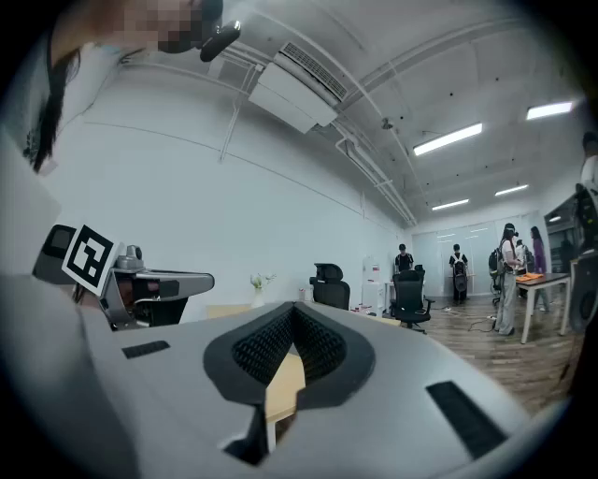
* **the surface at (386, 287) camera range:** 2.97 metres
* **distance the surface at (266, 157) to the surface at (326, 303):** 1.69 metres
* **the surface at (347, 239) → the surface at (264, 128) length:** 1.98 metres
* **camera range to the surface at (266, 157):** 1.48 metres
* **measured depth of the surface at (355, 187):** 2.68 metres
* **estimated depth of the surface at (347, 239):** 2.18 metres
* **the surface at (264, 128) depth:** 1.53 metres
